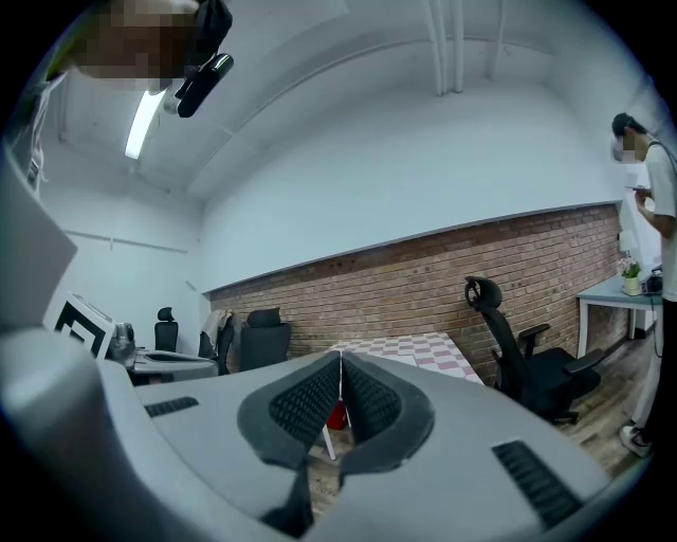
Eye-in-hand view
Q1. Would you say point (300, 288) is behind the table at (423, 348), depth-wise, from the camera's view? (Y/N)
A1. Y

